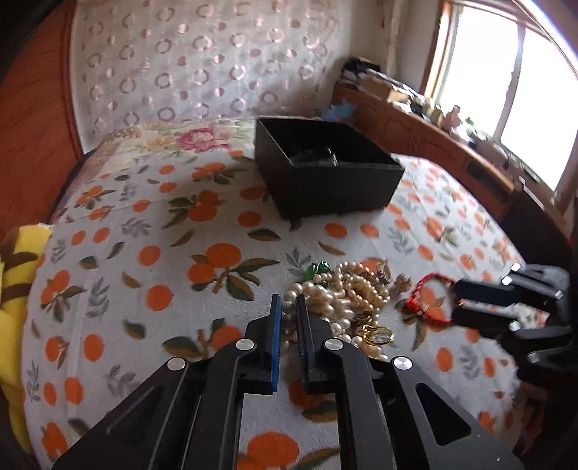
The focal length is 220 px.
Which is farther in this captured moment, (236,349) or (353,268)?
(353,268)

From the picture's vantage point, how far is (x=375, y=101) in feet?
4.653

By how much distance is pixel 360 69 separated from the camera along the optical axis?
1477mm

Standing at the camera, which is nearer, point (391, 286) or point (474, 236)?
point (391, 286)

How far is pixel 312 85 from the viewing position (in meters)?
1.713

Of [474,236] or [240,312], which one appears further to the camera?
[474,236]

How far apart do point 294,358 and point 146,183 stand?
23.9cm

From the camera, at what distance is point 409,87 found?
1.415 metres

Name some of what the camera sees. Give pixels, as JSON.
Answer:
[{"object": "gold ring", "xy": [378, 334]}]

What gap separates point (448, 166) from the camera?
3.410 feet

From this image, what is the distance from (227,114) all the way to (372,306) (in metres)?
2.087

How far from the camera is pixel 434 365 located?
12.2 centimetres

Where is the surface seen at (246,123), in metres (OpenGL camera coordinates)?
(-0.236, 0.681, -1.088)

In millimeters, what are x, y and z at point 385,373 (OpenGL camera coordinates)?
(36, -47, -67)

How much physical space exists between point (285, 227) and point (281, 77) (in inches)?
80.51

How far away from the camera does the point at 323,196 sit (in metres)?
0.191

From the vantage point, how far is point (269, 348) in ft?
0.261

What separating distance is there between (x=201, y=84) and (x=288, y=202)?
194.0cm
